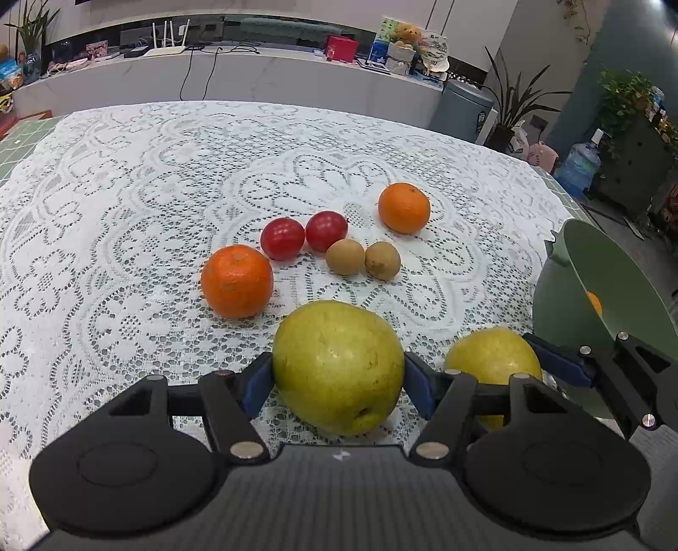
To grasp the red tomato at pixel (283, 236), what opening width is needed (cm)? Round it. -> 3 centimeters
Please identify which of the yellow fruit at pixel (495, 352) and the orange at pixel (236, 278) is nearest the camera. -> The yellow fruit
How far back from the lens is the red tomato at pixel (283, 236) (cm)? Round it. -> 21 centimeters
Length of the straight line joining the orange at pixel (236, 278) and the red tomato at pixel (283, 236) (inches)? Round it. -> 2 inches
